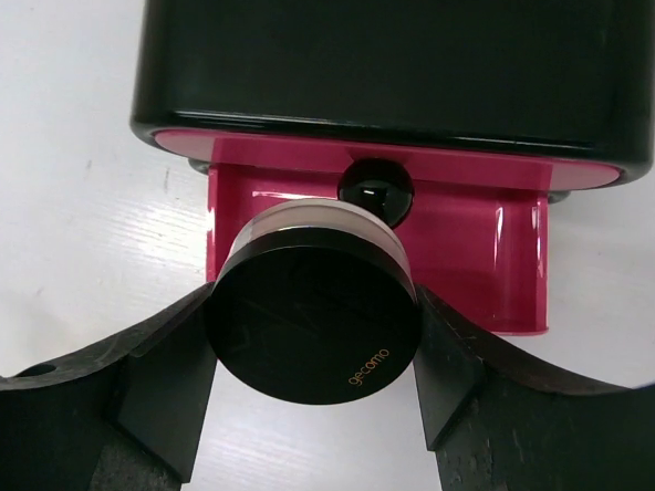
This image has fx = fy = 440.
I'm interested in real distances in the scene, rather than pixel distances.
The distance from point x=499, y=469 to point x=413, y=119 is 104 millimeters.
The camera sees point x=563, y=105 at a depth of 135 millimeters.
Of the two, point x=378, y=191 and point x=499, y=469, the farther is point x=378, y=191.
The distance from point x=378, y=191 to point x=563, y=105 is 67 millimeters.
